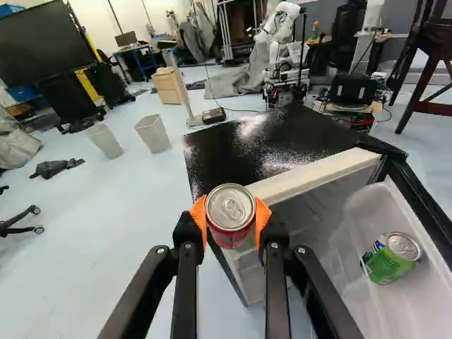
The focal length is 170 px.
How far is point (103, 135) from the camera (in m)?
2.07
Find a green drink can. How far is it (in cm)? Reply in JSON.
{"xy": [394, 254], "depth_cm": 28.2}
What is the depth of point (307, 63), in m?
2.40
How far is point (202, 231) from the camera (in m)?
0.14
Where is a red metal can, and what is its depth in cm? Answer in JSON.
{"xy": [229, 203], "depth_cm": 18.5}
